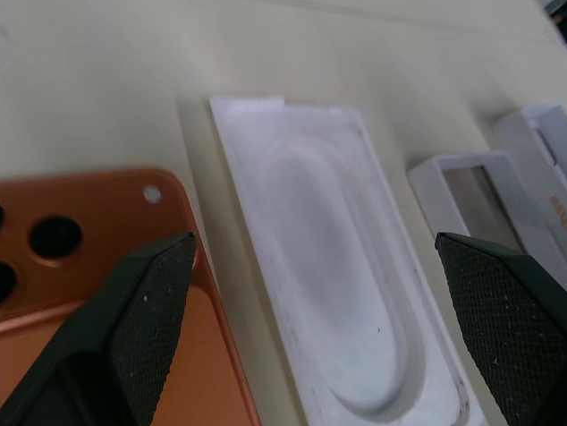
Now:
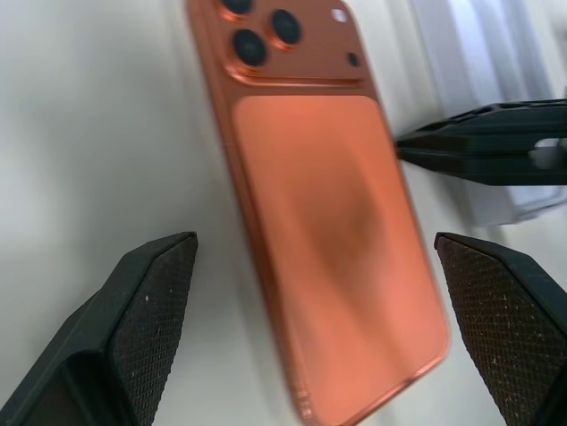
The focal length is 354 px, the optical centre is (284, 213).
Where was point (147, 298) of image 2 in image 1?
on the gripper
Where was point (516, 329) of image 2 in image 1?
on the gripper
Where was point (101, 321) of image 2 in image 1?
on the gripper
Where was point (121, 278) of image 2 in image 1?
on the gripper
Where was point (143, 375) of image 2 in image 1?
on the gripper
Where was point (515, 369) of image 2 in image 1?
on the gripper
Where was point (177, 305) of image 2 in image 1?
on the gripper
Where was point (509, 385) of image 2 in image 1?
on the gripper
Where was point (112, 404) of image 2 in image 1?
on the gripper
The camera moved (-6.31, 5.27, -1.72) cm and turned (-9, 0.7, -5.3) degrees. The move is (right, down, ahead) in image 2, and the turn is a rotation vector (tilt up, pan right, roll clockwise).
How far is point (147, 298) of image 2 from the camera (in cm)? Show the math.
Match in image 1: it moves with the camera, so can't triangulate
Depth ≈ 6.7 cm
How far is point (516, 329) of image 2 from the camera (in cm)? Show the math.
Match in image 1: it moves with the camera, so can't triangulate
Depth ≈ 6.7 cm
